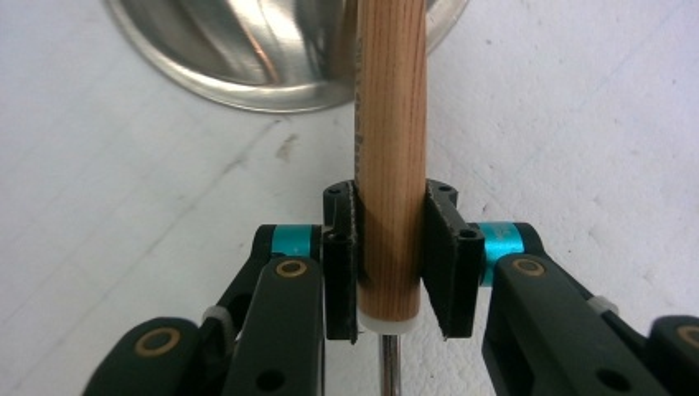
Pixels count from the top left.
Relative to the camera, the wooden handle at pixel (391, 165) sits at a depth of 3 in.
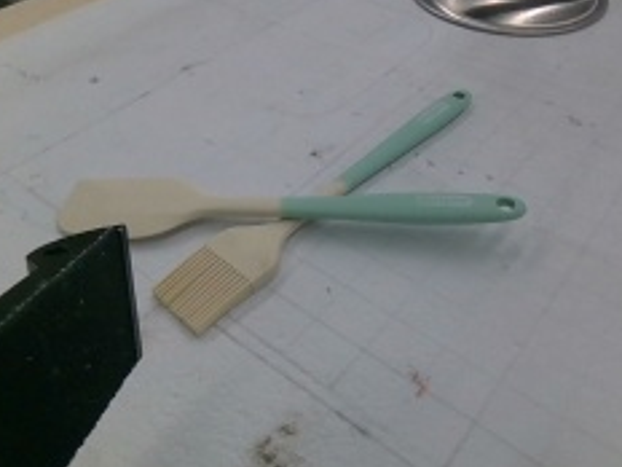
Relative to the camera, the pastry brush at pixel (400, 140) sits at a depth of 12 in.
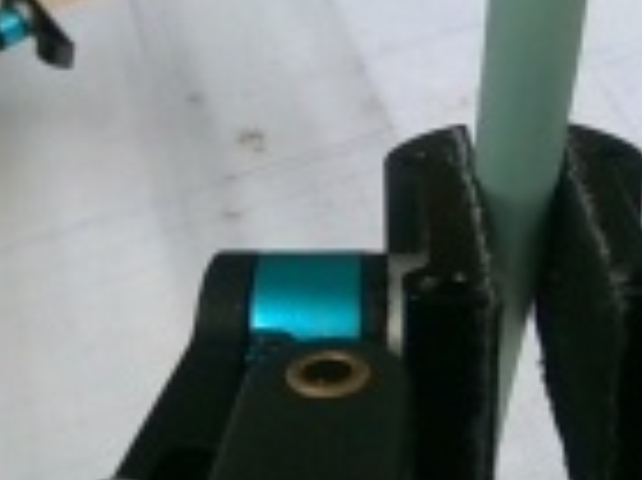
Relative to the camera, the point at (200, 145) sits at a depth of 23 in.
